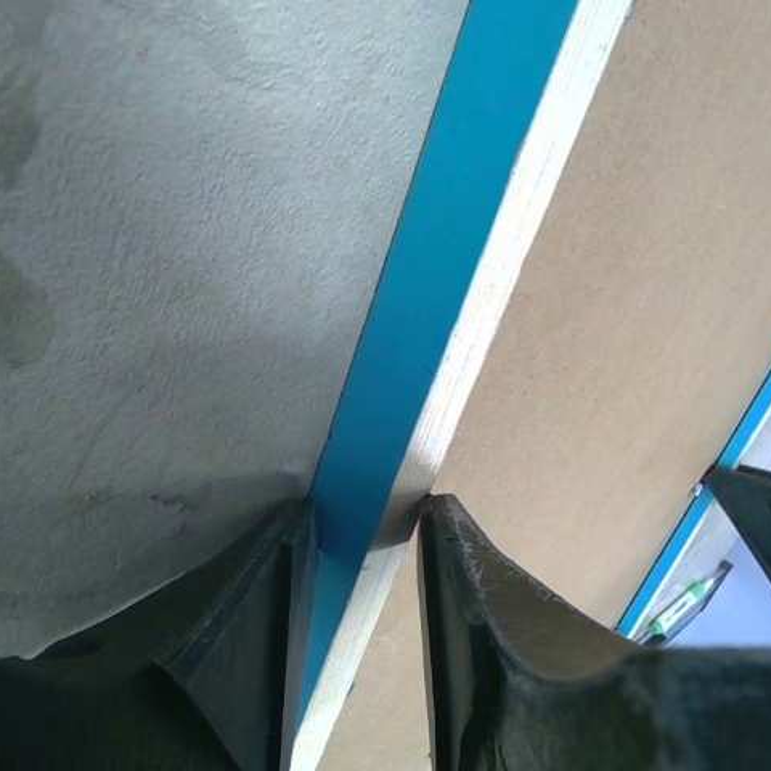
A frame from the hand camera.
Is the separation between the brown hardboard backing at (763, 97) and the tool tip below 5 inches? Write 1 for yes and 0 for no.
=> 0
